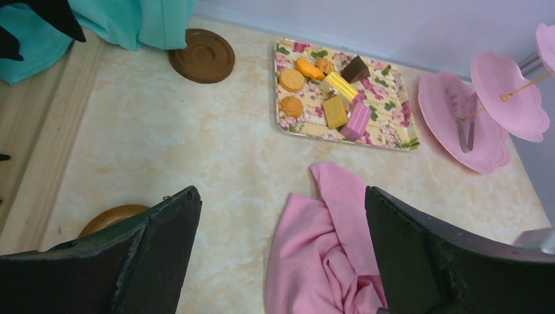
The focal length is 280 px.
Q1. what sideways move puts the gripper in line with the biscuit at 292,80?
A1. right: 0.7 in

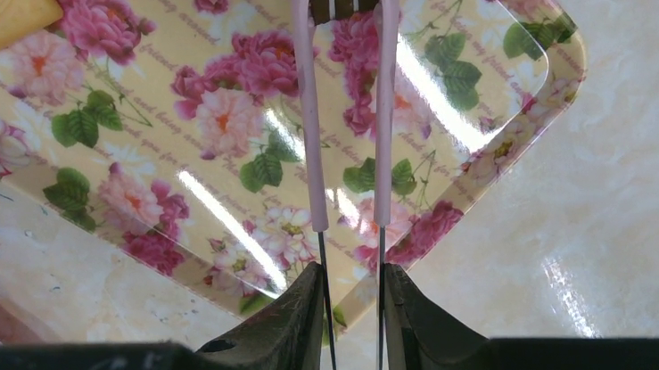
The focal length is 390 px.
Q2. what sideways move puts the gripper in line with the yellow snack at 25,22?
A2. left: 5.3 in

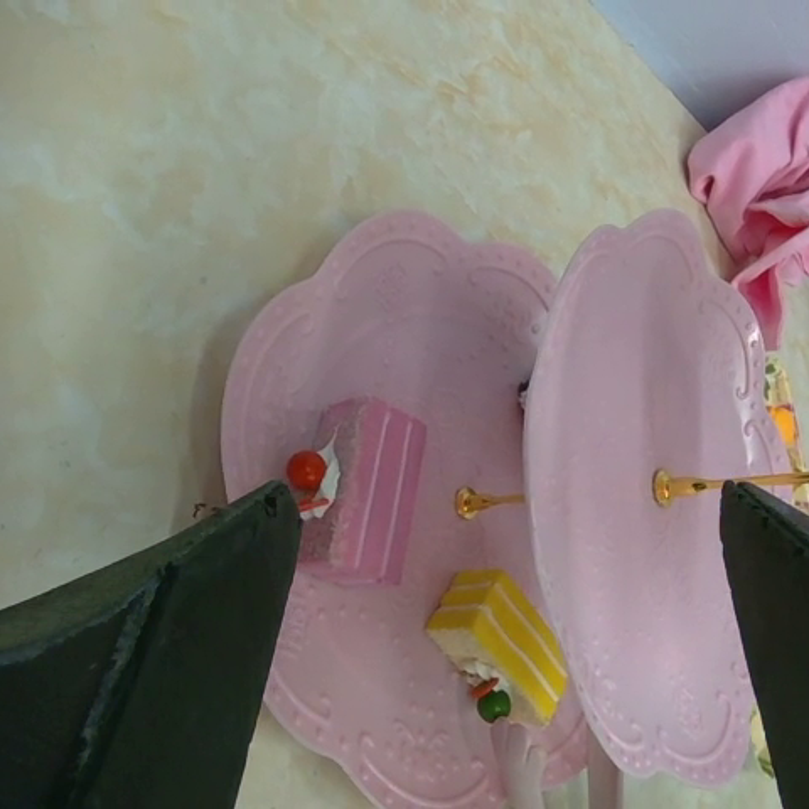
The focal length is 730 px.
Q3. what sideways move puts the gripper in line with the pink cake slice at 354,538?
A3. left: 2.1 in

